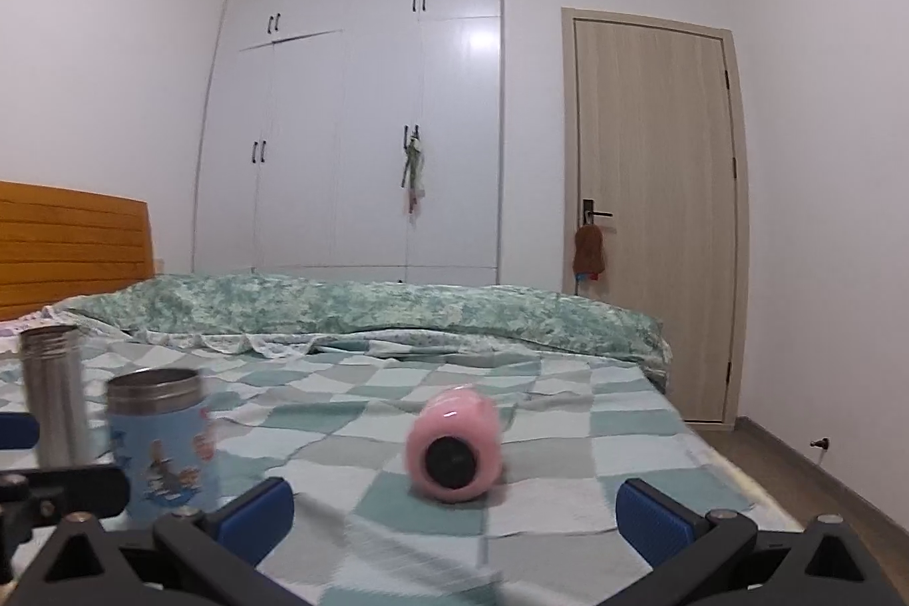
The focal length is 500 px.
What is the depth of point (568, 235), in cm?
213.3
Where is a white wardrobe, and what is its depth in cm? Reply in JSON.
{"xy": [339, 60], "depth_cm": 215.2}
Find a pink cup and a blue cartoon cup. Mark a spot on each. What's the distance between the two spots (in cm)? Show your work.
Pink cup: at (453, 456), depth ~ 37.7 cm
Blue cartoon cup: at (161, 426), depth ~ 27.1 cm
Gap across the image ~ 18.6 cm
Depth gap = 37.7 - 27.1 = 10.6 cm
Straight-line distance = sqrt(gap across the image**2 + depth gap**2) = sqrt(18.6**2 + 10.6**2) = 21.4 cm
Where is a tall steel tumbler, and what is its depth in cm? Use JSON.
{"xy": [50, 354], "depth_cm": 29.1}
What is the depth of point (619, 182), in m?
2.066
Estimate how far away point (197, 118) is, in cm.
225.7
